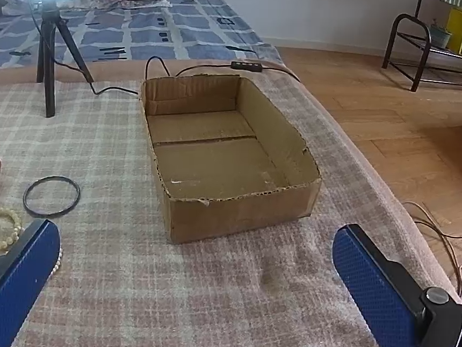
> the cardboard box located at column 233, row 167 how wide
Around 18.9 cm.
